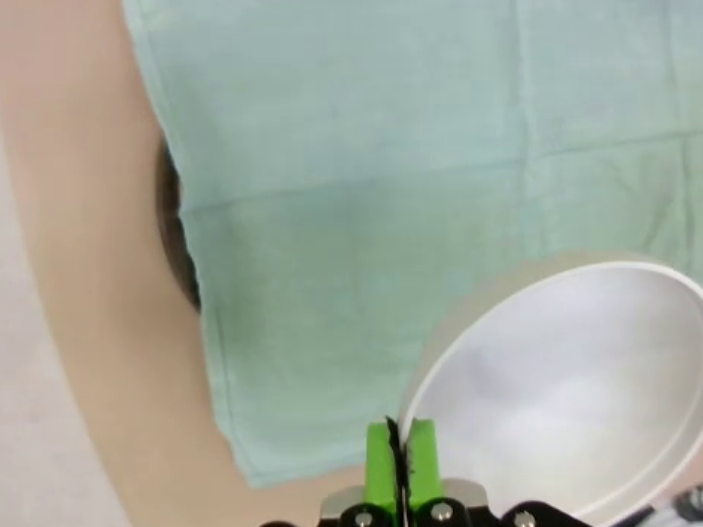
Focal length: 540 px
1. What depth does the camera see the white bowl @ (584,389) at? Reply in plain English.
It's about 17.6 cm away.
2. What distance is the point at (530,316) from the camera at? Reply in plain English.
Depth: 15.9 cm.
3. From the camera's point of view, is the point at (81,17) or the point at (595,292) farther away? Reply in plain English.
The point at (81,17) is farther.
4. Need depth of the point at (514,410) from the camera. Reply in plain English.
17.7 cm from the camera.
